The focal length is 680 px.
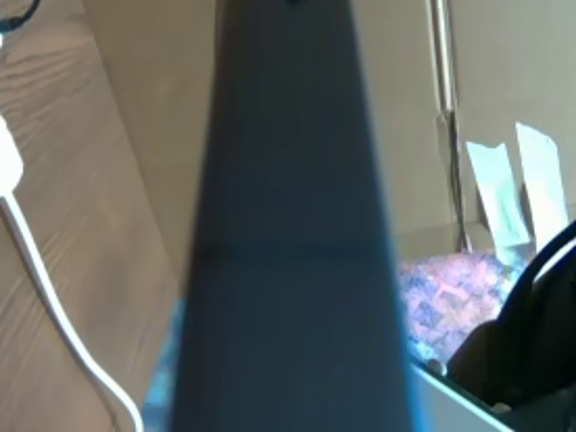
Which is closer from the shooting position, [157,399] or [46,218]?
[46,218]

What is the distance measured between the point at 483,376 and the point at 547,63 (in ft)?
2.383

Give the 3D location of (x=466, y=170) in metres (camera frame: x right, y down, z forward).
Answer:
(0.245, -0.062, 0.936)

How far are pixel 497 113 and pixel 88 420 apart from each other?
63.0cm

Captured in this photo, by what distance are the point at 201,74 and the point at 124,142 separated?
0.452 feet

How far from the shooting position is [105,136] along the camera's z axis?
2.833 feet

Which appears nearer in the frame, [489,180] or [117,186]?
[117,186]

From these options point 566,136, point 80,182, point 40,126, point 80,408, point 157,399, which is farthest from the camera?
point 566,136

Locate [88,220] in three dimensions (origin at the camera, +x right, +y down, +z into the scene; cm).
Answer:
(-22.3, 0.6, 76.4)

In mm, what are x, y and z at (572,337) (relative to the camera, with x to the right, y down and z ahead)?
(90, 38, 210)

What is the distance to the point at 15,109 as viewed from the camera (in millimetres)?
651

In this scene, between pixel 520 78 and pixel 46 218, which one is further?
pixel 520 78

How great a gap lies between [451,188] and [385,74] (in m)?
0.188

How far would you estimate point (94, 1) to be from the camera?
864 mm

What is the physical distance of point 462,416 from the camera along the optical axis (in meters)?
0.150

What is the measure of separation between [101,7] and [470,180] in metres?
0.533

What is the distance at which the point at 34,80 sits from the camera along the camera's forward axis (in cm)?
70.2

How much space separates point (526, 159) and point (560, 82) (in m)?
0.108

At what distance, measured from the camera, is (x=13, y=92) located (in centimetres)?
65.4

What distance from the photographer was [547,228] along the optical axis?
0.973 m

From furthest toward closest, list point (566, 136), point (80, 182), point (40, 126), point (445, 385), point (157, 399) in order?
point (566, 136)
point (157, 399)
point (80, 182)
point (40, 126)
point (445, 385)

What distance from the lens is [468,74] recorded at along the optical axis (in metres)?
0.881

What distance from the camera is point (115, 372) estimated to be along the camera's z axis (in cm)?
75.0
